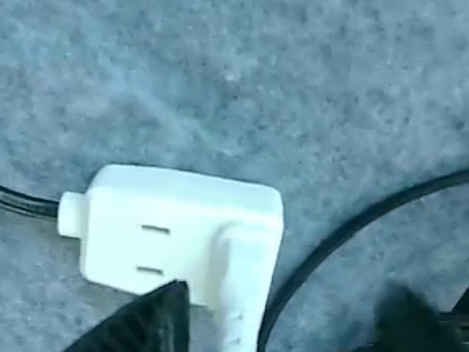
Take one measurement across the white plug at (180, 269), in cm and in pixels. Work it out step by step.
Physical size ≈ 5.3 cm
Endpoints: (81, 249), (268, 288)
Apparent size = √((268 − 81)² + (288 − 249)²) = 191 px
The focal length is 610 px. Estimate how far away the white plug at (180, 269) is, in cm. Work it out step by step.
Distance = focal length × physical size ÷ apparent size = 610 × 5.3 ÷ 191 = 16.9 cm
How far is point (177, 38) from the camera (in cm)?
15.4
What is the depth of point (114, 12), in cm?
15.2
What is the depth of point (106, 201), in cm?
16.1
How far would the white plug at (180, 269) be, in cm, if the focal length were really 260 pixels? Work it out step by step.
Distance = focal length × physical size ÷ apparent size = 260 × 5.3 ÷ 191 = 7.2 cm
